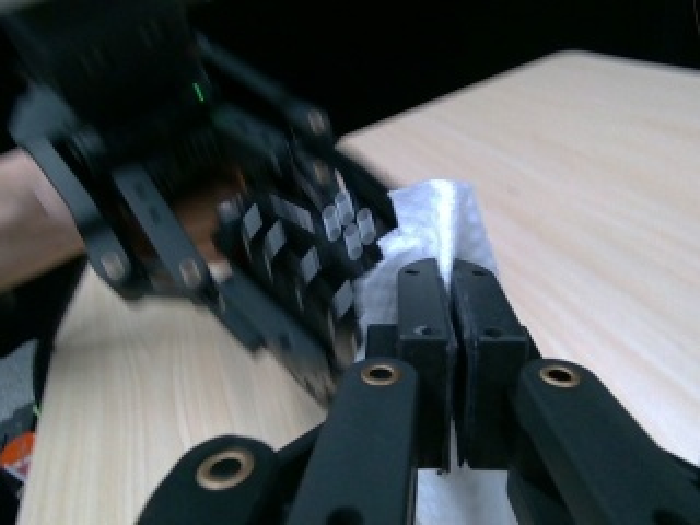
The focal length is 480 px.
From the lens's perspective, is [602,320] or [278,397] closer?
[602,320]

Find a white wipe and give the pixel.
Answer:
(427,224)

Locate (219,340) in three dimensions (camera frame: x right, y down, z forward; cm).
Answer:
(-8.1, 4.9, 30.7)

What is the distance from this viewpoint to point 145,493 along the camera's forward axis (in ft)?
0.760

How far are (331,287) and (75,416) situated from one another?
0.227 m

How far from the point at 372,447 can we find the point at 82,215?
0.131 meters

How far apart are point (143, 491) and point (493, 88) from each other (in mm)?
502

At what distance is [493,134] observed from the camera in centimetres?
43.5

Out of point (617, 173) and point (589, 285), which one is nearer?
point (589, 285)

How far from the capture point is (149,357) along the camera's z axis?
31.2cm

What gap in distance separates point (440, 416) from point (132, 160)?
136 mm

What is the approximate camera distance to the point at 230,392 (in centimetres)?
26.7

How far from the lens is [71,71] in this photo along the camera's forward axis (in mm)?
135

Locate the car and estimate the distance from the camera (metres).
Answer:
(292, 252), 0.147 metres

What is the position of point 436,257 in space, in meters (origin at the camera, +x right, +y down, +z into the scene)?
(0.022, -0.001, 0.117)

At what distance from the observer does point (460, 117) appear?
19.30 inches

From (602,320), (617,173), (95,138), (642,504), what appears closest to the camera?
(642,504)

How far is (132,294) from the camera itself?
0.490 feet

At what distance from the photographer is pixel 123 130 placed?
16.0 centimetres
